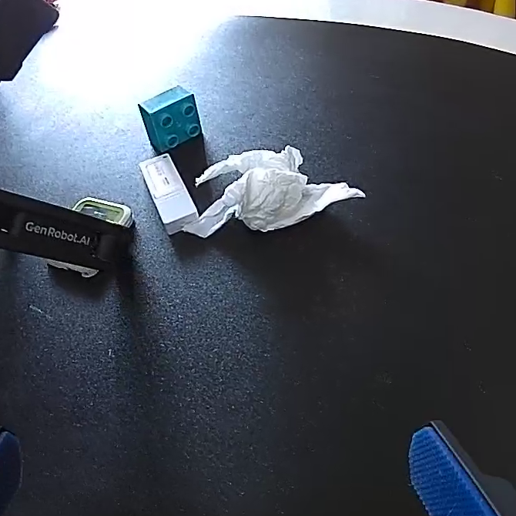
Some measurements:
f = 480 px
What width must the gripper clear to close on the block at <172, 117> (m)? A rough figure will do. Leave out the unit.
0.03

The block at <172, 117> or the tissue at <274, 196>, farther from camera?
block

